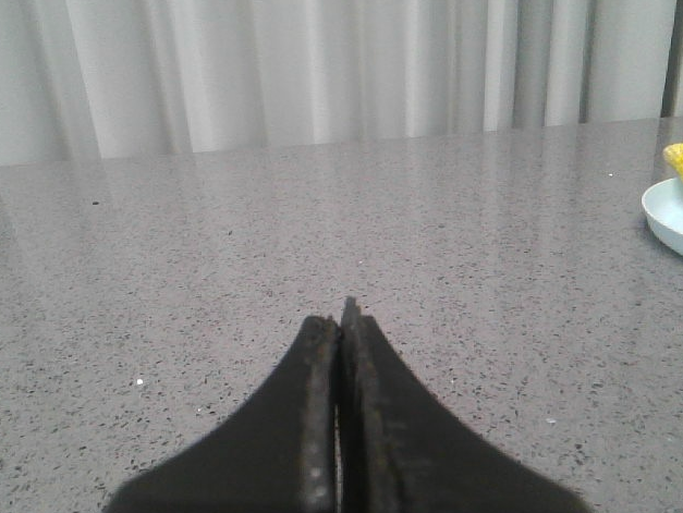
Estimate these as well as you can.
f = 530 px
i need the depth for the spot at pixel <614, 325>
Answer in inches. The estimated depth of the spot at pixel <614, 325> from the camera is 11.3 in.
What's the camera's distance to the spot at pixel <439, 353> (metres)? The spot at pixel <439, 353> has a depth from the camera of 0.275 m.
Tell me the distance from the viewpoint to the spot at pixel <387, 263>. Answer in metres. The range from the camera to the spot at pixel <387, 263> is 0.375 m.
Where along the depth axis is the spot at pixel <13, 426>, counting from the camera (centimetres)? The spot at pixel <13, 426> lies at roughly 24.9 cm from the camera.
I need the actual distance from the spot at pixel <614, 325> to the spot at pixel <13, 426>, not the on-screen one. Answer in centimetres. The actual distance between the spot at pixel <614, 325> and the spot at pixel <13, 426> is close to 29.9 cm.
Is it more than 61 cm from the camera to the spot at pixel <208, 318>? No.
